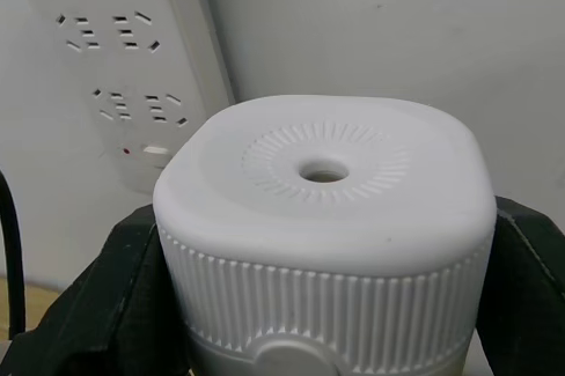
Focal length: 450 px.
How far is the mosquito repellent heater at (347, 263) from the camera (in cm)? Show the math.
Physical size ~ 5.0 cm
Opposite edges: (158, 226), (479, 290)
Apparent size = sqrt((479 - 158)**2 + (290 - 226)**2) = 327 px
Depth = focal length * physical size / apparent size = 450 * 5.0 / 327 = 6.9 cm
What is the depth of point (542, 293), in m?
0.06
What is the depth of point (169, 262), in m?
0.07
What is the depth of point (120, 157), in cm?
25.7
